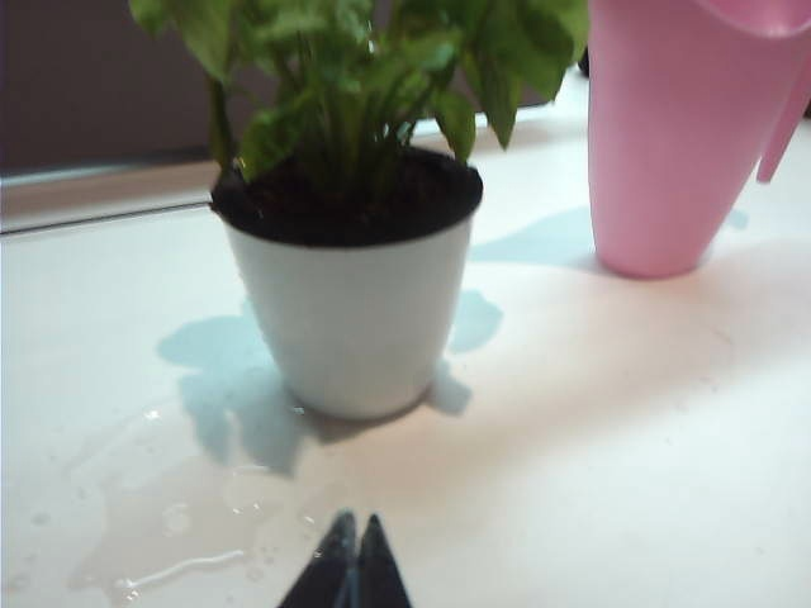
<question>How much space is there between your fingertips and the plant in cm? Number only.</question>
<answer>15.4</answer>
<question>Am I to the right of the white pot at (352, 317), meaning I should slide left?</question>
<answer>yes</answer>
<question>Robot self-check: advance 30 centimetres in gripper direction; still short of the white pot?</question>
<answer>no</answer>
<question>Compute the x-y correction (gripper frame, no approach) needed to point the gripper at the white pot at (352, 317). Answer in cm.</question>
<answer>left 2.2 / down 5.3</answer>
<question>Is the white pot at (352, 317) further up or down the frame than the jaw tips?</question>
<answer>up</answer>
